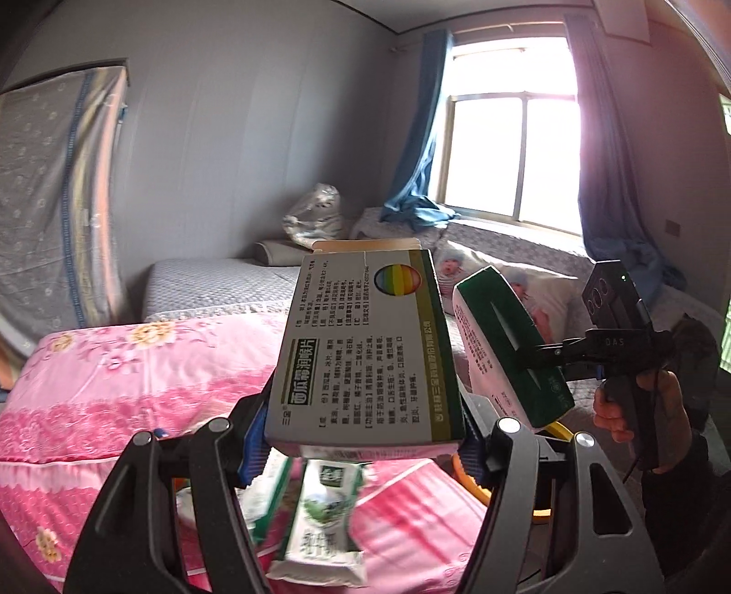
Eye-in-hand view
**Question:** Depth reading at the spot at (571, 385), in metres? Leave out the unit.
**Answer:** 0.75

**Question:** How far does the spot at (580, 285) sit from the spot at (242, 199), in metres? Leave out the unit.
**Answer:** 2.17

**Question:** I need to know: is the spot at (580, 285) over 1.6 m from the camera?
**Answer:** no

**Question:** Compared with the spot at (457, 157), is the spot at (556, 145) farther from the camera?
**Answer:** no

**Question:** Camera distance of the spot at (276, 253), in metres? Leave out the unit.
**Answer:** 1.82

**Question:** farther from camera: the spot at (242, 199) than the spot at (154, 209)?
**Answer:** yes

**Question:** Measure how far the spot at (556, 145) and the spot at (571, 385) are from each other. Report lengths in metres. Leave out the unit.
**Answer:** 1.67

